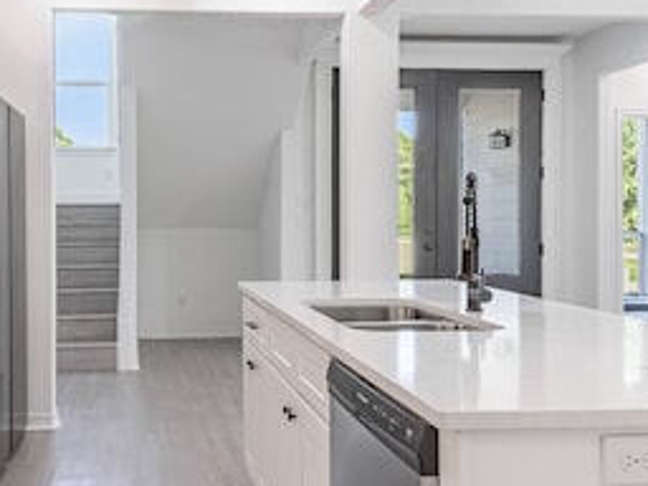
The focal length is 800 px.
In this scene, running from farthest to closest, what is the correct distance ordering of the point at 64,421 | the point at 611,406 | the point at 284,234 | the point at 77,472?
the point at 284,234, the point at 64,421, the point at 77,472, the point at 611,406

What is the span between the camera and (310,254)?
6.63 m

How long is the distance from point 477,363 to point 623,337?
595 mm

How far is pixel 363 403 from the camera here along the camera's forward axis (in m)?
1.72

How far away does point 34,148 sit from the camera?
13.8ft

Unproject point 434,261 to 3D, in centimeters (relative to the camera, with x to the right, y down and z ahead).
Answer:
(91, 15, 707)

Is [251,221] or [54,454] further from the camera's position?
[251,221]

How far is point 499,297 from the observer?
3146 mm

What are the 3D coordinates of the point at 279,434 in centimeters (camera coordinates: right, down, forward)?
(-16, 63, 271)

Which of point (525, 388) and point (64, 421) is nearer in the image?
point (525, 388)

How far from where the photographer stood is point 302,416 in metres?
2.37

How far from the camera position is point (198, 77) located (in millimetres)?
6240

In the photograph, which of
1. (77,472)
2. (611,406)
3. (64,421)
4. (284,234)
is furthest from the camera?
(284,234)

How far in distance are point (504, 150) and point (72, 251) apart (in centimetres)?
386

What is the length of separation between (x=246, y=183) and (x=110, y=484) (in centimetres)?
408

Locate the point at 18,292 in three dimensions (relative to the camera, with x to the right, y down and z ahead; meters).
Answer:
(-1.54, 0.25, 3.86)

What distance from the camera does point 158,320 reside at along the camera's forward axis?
7525mm

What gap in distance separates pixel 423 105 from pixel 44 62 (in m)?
3.73

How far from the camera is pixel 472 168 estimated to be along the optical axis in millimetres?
7256

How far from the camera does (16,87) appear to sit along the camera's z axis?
165 inches

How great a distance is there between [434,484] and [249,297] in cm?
193

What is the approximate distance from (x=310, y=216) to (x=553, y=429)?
17.5 ft

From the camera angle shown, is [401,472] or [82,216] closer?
[401,472]
